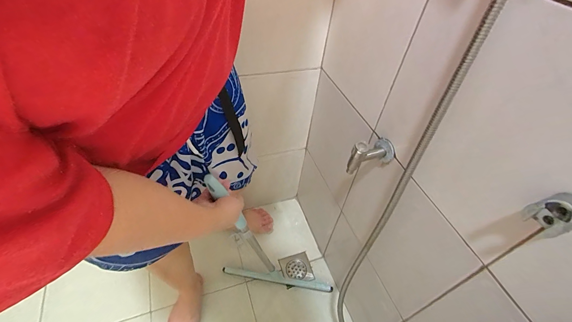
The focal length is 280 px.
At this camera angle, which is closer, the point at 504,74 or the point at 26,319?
the point at 504,74

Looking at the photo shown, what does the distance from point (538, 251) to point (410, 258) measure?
0.252 meters

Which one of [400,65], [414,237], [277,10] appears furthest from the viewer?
[277,10]

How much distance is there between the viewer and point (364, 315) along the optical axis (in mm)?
804

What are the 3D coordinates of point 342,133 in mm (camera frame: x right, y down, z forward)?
(144, -70, 710)

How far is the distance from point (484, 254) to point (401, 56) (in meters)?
0.334

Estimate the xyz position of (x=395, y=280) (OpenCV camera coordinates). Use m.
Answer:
(0.241, 0.264, 0.616)

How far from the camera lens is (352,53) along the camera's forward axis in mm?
607

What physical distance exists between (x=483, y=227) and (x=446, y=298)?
0.177m

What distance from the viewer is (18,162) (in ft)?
0.490

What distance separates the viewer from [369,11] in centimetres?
53.0

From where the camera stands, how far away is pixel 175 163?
419 mm

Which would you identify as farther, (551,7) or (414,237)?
(414,237)

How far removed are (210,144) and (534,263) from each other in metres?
0.470

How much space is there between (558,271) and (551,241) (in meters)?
0.037

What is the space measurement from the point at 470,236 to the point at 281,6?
58.7cm

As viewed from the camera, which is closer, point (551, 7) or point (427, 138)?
point (551, 7)

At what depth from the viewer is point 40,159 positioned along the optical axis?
162 millimetres

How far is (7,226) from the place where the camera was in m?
0.151

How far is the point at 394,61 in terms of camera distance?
0.493 m

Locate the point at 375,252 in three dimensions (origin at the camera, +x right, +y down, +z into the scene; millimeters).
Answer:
(215, 219, 668)

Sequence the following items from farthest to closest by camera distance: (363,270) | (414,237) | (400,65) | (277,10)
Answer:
(363,270)
(277,10)
(414,237)
(400,65)

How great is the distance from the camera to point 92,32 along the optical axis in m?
0.125
